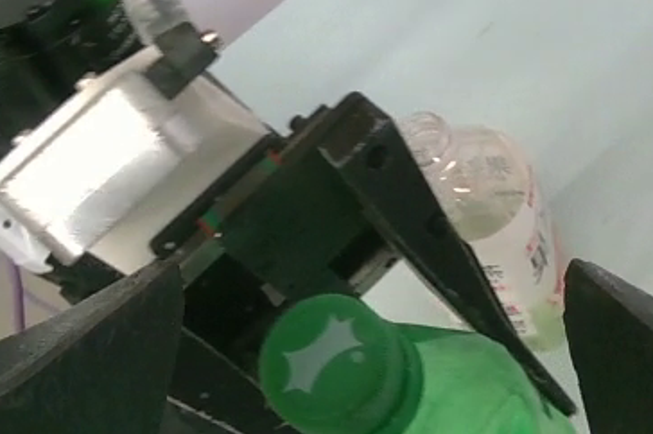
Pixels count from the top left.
The bottle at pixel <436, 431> left or right of gripper? Answer in JSON.
Answer: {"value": "right"}
the spot where the green cap at pixel <341, 372> is: what camera-relative move (left/right, up/down, forward/back) gets the bottle at pixel <436, 431> there? Give it in m. Round it. Count right and up and forward as positive. Answer in JSON.
Answer: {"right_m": -0.02, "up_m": 0.02, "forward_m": -0.03}
